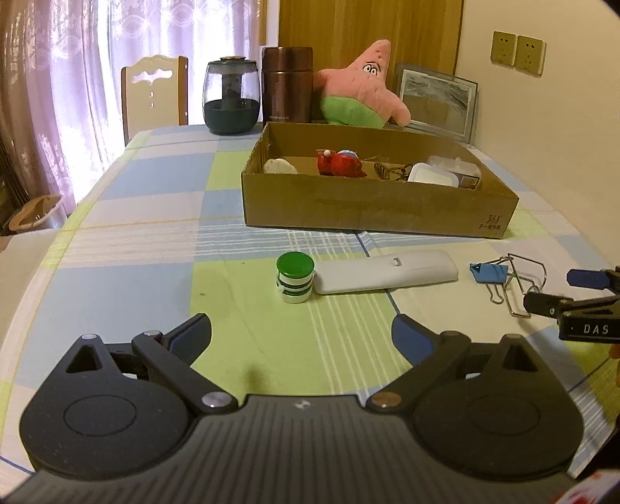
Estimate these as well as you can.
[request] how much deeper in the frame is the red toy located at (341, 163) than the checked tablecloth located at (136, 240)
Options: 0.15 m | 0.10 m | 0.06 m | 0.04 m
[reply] 0.10 m
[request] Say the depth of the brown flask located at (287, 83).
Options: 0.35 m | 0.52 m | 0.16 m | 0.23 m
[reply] 0.52 m
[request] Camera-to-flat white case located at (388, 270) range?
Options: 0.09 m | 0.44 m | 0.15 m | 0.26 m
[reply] 0.26 m
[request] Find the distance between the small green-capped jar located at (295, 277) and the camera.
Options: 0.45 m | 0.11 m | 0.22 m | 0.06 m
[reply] 0.22 m
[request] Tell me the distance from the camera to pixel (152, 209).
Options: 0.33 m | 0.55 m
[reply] 0.33 m
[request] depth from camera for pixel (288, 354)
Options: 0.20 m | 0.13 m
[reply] 0.20 m
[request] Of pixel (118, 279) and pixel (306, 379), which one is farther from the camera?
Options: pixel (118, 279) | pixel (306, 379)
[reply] pixel (118, 279)
